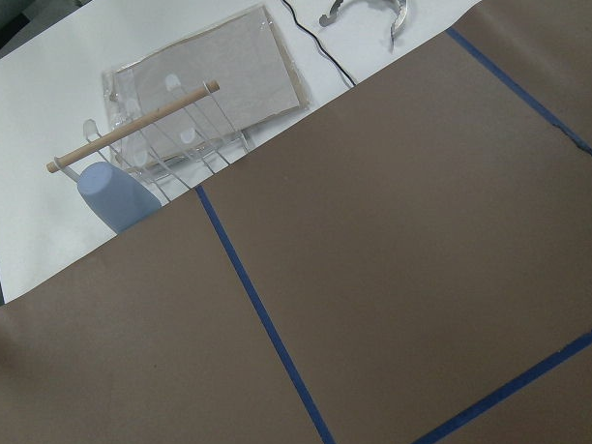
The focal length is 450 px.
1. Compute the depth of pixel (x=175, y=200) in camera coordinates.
61.2 centimeters
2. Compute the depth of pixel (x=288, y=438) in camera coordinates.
45.4 centimeters
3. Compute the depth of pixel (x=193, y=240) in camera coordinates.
57.9 centimeters
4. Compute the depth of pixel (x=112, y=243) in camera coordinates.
61.0 centimeters
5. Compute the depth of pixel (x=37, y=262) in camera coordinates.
75.7 centimeters
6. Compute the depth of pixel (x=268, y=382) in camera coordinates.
48.2 centimeters
